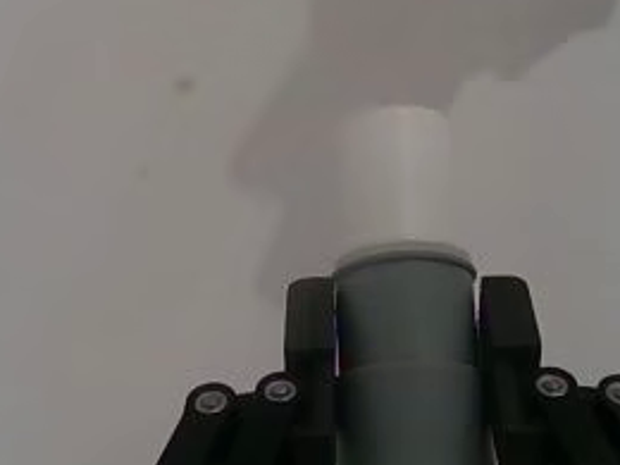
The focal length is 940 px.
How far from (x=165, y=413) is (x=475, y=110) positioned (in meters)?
0.100

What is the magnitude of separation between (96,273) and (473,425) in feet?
0.326

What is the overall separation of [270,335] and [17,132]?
86 millimetres

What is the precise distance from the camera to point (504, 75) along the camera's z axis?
22.9 centimetres

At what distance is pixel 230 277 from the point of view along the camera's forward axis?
20.8 cm

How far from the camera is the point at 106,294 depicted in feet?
0.687

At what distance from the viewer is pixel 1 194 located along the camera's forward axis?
8.91 inches

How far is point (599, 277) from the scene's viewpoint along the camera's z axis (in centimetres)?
19.8

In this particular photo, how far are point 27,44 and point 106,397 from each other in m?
0.104

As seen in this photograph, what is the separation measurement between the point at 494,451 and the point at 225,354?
6.9cm

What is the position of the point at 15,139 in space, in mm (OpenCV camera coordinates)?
(-72, -23, 234)

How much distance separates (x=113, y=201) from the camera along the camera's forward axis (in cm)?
22.2

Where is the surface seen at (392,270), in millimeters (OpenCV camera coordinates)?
(14, 6, 156)

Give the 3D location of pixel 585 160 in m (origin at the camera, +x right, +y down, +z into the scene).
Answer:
(0.064, -0.017, 0.213)

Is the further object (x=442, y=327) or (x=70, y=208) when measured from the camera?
(x=70, y=208)

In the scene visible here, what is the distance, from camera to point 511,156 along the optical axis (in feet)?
0.710

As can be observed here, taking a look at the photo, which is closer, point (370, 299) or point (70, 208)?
point (370, 299)

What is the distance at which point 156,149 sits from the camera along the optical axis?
22.8cm

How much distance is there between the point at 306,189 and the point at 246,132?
0.074 feet

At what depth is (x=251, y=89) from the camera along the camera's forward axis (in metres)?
0.234
